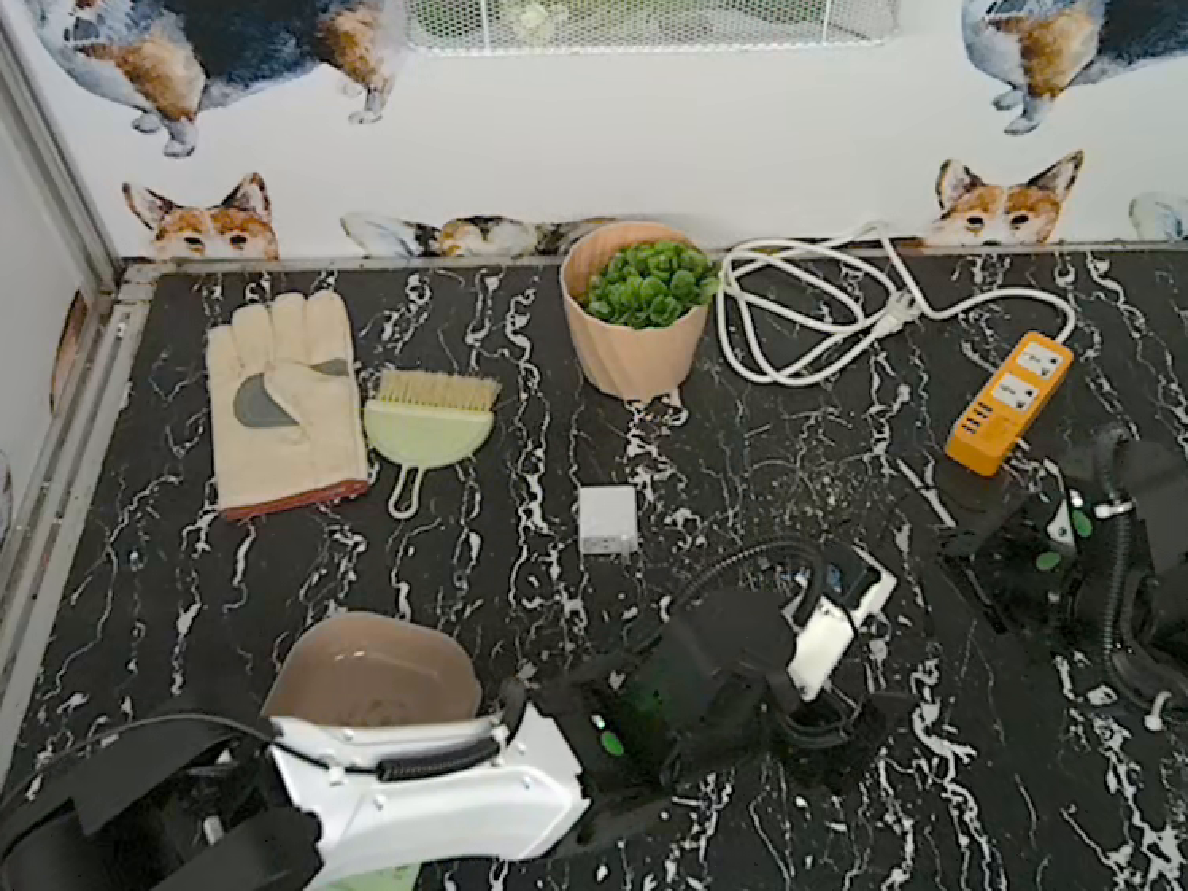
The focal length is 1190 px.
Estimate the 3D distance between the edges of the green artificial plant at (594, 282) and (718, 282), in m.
0.111
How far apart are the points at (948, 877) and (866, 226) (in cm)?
65.8
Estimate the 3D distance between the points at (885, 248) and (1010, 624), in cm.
52.5
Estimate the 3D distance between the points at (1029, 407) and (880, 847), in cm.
42.5
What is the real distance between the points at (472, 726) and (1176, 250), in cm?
100.7
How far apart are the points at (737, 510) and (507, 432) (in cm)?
22.6
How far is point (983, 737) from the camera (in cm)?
91.3
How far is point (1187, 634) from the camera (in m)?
0.598
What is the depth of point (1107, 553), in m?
0.612
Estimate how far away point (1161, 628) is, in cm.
61.8
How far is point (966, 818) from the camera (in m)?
0.872
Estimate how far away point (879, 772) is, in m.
0.893
